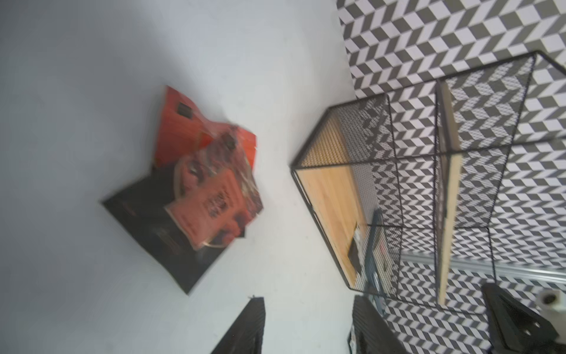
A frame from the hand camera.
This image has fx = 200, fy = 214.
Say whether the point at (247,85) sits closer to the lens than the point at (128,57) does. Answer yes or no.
no

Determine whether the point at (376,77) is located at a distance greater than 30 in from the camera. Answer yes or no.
no

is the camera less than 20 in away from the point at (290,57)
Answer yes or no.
yes

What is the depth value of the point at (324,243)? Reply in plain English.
13 in, roughly.

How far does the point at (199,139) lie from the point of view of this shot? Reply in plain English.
The point at (199,139) sits about 6 in away.

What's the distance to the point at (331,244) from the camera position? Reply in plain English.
Somewhere near 13 in.

